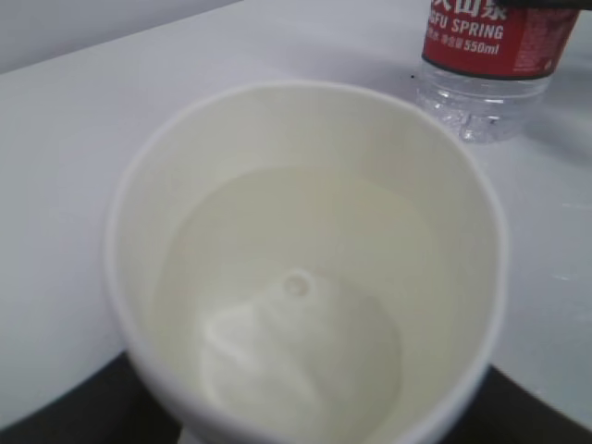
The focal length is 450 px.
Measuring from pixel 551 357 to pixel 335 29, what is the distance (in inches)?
12.06

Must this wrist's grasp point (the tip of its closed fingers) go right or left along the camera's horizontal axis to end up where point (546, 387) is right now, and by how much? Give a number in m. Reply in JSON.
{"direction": "right", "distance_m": 0.080}

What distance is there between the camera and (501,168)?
241mm

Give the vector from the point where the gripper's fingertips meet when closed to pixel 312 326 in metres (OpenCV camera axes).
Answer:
(0.002, 0.004, 0.021)

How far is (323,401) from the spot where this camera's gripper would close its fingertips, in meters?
0.024

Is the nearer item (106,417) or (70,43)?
(106,417)

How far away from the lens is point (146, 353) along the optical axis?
0.289 feet

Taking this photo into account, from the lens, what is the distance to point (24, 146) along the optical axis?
0.741 feet

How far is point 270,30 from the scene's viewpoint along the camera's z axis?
37.5 centimetres

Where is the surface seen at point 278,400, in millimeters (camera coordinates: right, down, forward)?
(-6, 54, 127)

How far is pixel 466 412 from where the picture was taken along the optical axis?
74mm

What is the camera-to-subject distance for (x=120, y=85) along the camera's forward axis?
0.934 ft

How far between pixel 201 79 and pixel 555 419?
278 mm

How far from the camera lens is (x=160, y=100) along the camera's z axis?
0.897 ft

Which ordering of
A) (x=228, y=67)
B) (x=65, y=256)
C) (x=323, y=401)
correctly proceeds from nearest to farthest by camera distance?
(x=323, y=401), (x=65, y=256), (x=228, y=67)

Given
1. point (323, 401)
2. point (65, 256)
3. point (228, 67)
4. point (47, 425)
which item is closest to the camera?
point (47, 425)

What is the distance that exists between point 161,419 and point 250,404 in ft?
0.165

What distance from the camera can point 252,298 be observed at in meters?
0.145

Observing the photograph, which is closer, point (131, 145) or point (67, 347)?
point (67, 347)

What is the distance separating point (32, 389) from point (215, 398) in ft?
0.187

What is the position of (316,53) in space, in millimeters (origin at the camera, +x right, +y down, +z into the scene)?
(14, -118, 344)

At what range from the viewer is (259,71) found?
317 mm

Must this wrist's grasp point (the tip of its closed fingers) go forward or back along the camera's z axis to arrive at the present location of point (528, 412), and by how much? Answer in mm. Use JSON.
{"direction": "back", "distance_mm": 45}

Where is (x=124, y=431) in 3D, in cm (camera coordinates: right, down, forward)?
(-2.5, 3.2, 6.7)

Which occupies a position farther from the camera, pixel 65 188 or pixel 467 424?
pixel 65 188

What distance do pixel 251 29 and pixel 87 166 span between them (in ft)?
0.689
